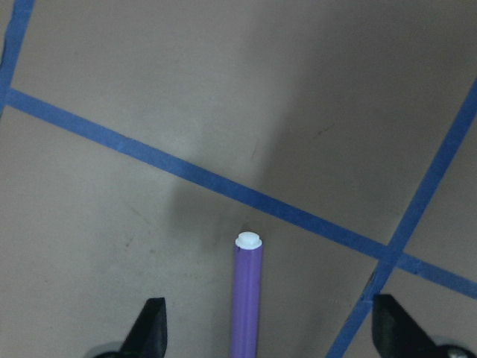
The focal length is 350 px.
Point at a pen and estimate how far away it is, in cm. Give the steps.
Pixel: (246, 299)
Edges: (233, 294), (260, 295)
Apparent span = √((260 − 233)² + (295 − 294)²) = 27 px
True span ≈ 1.6 cm
Distance = focal length × true span / apparent span = 350 × 1.6 / 27 = 20.7 cm
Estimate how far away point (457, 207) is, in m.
0.202
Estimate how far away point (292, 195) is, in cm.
20.1
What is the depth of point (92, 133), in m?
0.196
